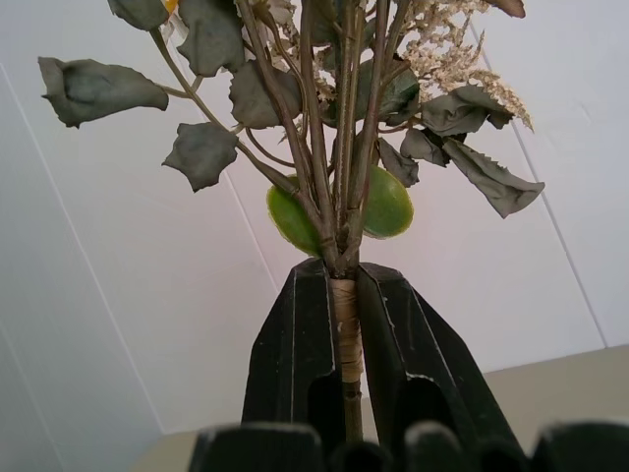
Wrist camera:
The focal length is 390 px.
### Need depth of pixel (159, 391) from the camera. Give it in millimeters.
It's about 789 millimeters away.

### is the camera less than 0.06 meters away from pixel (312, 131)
No

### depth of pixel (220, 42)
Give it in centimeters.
Maybe 10 centimeters.

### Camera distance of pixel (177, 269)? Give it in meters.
Maybe 0.71 meters.

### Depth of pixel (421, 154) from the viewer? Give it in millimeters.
131 millimeters from the camera.

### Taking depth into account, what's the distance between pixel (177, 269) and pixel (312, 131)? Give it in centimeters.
roughly 66 centimeters

